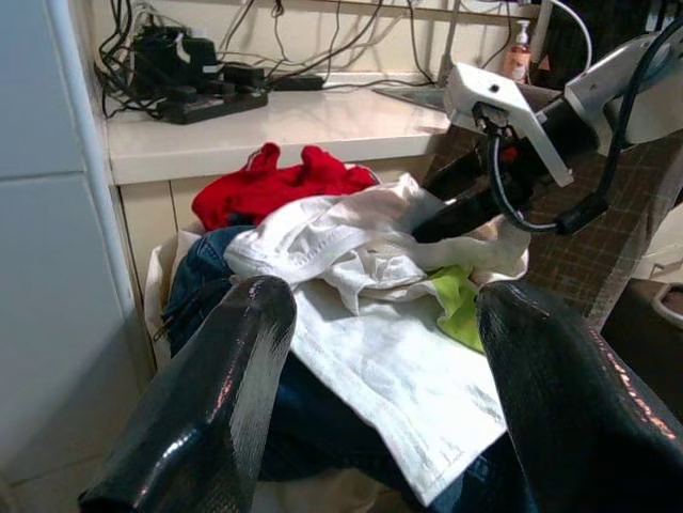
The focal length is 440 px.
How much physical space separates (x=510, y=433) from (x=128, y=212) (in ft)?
1.96

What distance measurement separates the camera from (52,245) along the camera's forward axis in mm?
313

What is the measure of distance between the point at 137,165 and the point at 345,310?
395 millimetres

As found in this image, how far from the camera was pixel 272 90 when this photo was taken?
98.8 cm

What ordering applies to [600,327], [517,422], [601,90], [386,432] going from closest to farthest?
[517,422], [386,432], [601,90], [600,327]

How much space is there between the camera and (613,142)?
0.27m

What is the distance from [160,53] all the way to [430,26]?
73.1 centimetres

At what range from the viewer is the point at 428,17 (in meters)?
1.17

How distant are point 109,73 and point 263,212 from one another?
0.61 metres

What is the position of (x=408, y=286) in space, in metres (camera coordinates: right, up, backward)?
(0.043, -0.021, -0.300)

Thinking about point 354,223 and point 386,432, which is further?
point 354,223

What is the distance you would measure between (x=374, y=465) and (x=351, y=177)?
354 millimetres

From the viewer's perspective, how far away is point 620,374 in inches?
2.44

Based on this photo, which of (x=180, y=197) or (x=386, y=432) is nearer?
(x=386, y=432)

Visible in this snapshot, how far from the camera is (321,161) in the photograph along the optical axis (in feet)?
1.68

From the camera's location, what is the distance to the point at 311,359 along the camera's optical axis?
0.809 feet

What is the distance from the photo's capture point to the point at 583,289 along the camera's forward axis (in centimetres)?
48.9

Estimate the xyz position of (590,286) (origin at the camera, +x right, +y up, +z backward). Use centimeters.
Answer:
(27.4, -3.4, -48.3)

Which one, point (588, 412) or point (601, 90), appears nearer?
point (588, 412)

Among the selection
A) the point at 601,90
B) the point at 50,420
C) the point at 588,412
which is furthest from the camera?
the point at 50,420

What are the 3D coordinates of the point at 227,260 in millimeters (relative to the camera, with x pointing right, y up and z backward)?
(-79, -3, -291)

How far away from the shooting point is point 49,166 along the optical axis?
28.7 centimetres

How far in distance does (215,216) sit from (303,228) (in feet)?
0.49
